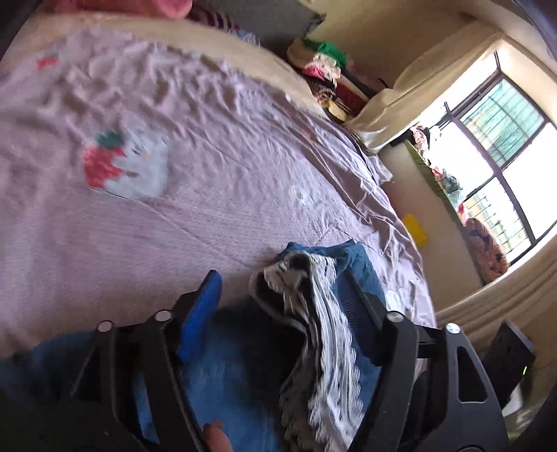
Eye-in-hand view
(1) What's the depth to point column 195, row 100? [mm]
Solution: about 248 millimeters
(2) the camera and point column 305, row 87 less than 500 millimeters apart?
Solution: no
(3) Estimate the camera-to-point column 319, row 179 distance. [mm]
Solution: about 365 millimeters
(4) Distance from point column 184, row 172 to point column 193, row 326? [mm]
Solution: about 150 millimeters
